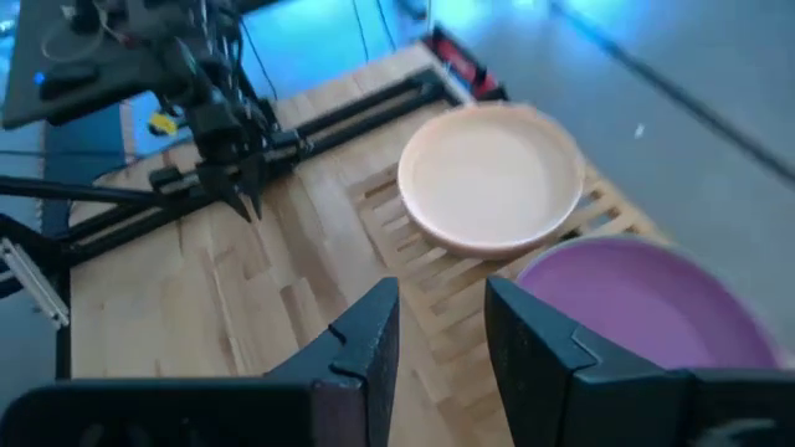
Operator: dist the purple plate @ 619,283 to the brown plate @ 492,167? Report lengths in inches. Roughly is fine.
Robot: roughly 7 inches
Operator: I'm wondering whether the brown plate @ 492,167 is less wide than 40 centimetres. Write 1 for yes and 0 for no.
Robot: 1
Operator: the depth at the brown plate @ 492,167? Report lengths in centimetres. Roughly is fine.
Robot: roughly 44 centimetres
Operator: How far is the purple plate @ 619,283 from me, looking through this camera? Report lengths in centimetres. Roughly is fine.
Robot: roughly 34 centimetres
